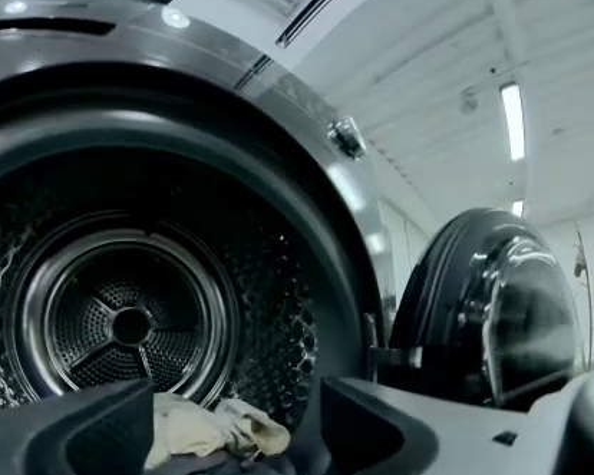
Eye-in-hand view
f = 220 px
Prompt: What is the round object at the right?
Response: It is the open door of a laundry machine.

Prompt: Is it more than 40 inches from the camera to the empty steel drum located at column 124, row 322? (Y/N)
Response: N.

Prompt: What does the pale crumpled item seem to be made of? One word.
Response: Fabric

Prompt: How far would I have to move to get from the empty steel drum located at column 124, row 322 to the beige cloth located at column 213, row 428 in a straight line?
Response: 14.7 inches.

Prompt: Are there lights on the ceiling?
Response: Yes, there are bright lights on the ceiling.

